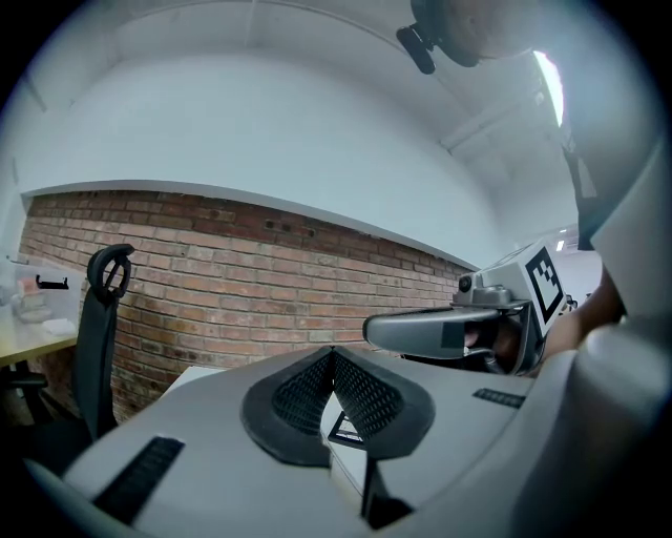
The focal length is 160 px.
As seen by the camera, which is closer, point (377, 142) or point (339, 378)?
point (339, 378)

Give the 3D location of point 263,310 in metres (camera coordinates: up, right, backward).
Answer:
(-0.165, -0.292, -0.602)

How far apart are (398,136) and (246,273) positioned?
139.2 cm

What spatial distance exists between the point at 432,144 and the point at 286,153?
155.1cm

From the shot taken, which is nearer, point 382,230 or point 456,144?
point 382,230

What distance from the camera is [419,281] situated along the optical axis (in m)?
1.004

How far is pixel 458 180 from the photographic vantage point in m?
1.322

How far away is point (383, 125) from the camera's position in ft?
2.962

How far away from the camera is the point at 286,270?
26.07 inches

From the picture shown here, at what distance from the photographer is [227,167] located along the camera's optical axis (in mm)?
476

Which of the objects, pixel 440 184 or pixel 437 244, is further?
pixel 440 184

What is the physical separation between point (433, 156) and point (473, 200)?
0.805 m

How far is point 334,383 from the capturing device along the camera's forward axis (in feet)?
0.329

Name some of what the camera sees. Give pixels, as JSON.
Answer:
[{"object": "packet", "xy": [345, 429]}]

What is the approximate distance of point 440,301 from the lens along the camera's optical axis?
3.574 feet

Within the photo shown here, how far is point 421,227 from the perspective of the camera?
869mm

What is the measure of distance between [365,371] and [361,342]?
30.24 inches

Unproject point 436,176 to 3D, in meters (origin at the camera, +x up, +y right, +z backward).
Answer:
(0.793, 0.854, -1.086)
